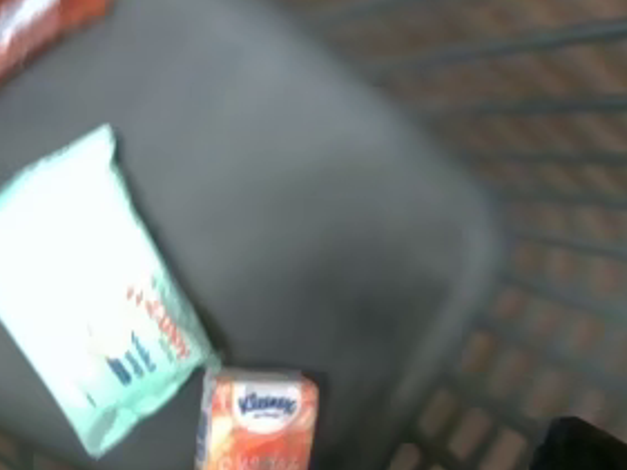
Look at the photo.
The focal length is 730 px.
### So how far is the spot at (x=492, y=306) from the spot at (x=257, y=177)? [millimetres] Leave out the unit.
153

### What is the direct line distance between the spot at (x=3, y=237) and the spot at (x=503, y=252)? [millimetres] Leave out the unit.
262

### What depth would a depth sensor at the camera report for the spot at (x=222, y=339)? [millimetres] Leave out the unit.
361

